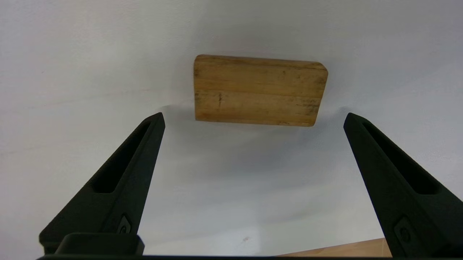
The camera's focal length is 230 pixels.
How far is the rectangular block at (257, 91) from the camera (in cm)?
11.1
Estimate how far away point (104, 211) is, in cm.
7.0
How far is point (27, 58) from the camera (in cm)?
12.8
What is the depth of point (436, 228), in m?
0.07
